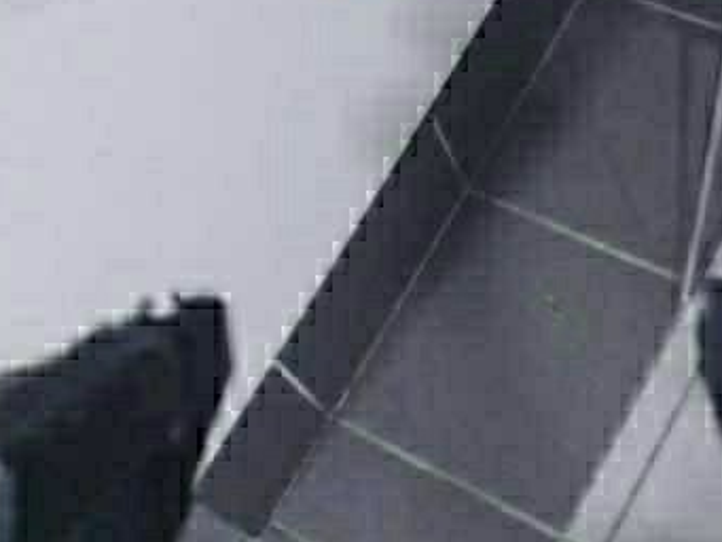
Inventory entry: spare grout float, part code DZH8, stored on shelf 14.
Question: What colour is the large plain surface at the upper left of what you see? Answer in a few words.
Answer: Pale greyish white

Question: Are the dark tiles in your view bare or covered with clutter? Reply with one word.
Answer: Bare

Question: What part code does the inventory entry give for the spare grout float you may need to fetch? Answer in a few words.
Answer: Part code DZH8

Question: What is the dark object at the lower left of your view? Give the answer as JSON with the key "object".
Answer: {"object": "gripper finger"}

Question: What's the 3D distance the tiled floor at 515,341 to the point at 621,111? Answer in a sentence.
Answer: My estimate is 0.26 meters.

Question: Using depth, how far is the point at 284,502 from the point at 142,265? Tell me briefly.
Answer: About 0.43 meters.

